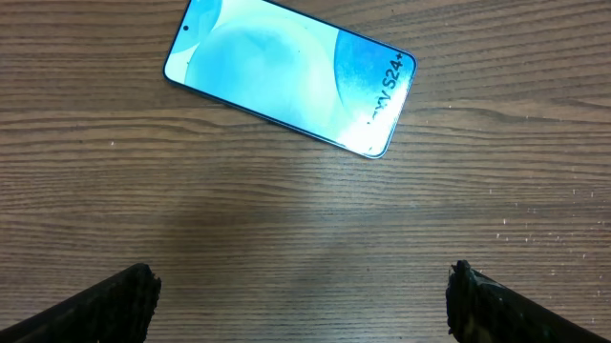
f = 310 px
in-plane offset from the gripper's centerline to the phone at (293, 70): left by 0.3 inches, up by 1.7 inches
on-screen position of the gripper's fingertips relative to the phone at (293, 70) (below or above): below
